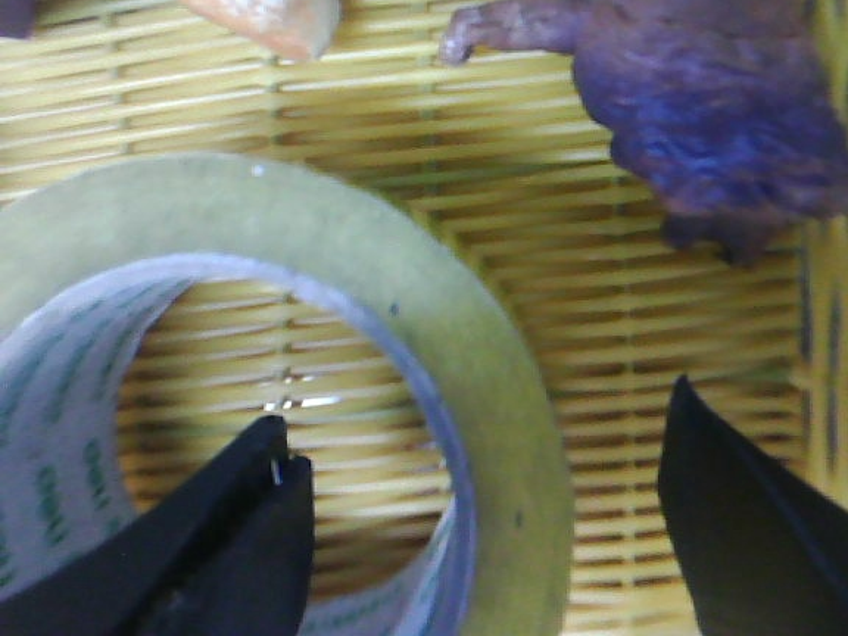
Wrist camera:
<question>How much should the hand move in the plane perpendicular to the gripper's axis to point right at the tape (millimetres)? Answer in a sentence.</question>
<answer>Slide 56mm to the left and 36mm up.</answer>
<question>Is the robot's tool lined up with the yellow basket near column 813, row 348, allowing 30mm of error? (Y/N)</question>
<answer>N</answer>
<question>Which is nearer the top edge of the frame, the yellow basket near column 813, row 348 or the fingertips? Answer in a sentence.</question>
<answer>The yellow basket near column 813, row 348 is nearer the top of the frame than the fingertips.</answer>
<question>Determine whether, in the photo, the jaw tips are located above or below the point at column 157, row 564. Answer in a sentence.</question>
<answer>The jaw tips appear above the point at column 157, row 564 in the photo.</answer>
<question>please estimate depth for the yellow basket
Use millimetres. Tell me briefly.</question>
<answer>Maybe 148mm.</answer>
